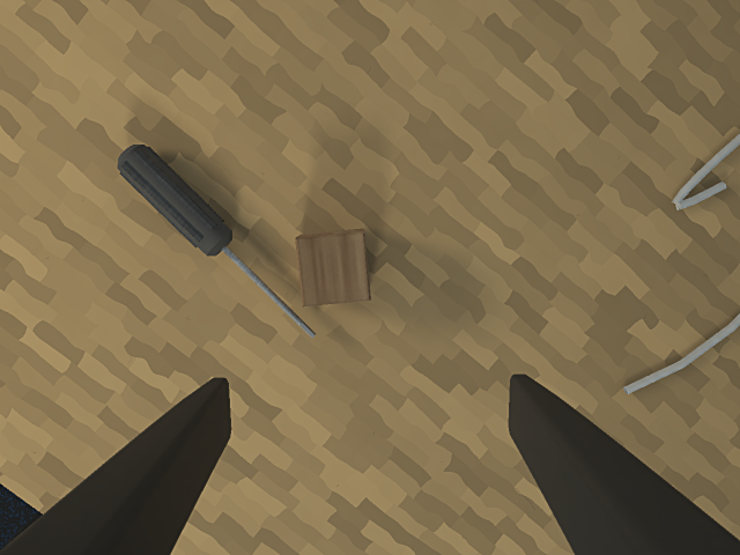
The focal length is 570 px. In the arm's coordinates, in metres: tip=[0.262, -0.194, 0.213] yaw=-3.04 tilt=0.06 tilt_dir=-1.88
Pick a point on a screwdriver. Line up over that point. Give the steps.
Screwdriver: pixel (187, 212)
Where the gripper would land: (361, 291)
Gap right in the picture ≈ -0.088 m
Gap up in the picture ≈ 0.046 m
Picture right, in the arm's axes = (cos(yaw), sin(yaw)) = (cos(-3.04), sin(-3.04)) = (-0.995, -0.101)
Picture up, in the arm's axes = (-sin(yaw), cos(yaw)) = (0.101, -0.995)
Move = gap right × picture right + gap up × picture up = -0.088 × (-0.995, -0.101) + 0.046 × (0.101, -0.995) = (0.092, -0.037) m
Target = tip + move = (0.262, -0.194) + (0.092, -0.037) = (0.354, -0.231) m
Distance to move = √(0.092² + (-0.037)²) = 0.099 m
Lined up before moving (within 0.02 m)? 0.099 ≥ 0.02, so no
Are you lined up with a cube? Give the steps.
Cube: pixel (333, 267)
Where the gripper would land: (361, 291)
Gap right in the picture ≈ -0.013 m
Gap up in the picture ≈ 0.018 m
Picture right, in the arm's axes = (cos(yaw), sin(yaw)) = (cos(-3.04), sin(-3.04)) = (-0.995, -0.101)
Picture up, in the arm's axes = (-sin(yaw), cos(yaw)) = (0.101, -0.995)
Move = gap right × picture right + gap up × picture up = -0.013 × (-0.995, -0.101) + 0.018 × (0.101, -0.995) = (0.015, -0.017) m
Target = tip + move = (0.262, -0.194) + (0.015, -0.017) = (0.277, -0.211) m
Distance to move = √(0.015² + (-0.017)²) = 0.023 m
Lined up (within 0.02 m)? 0.023 ≥ 0.02, so no
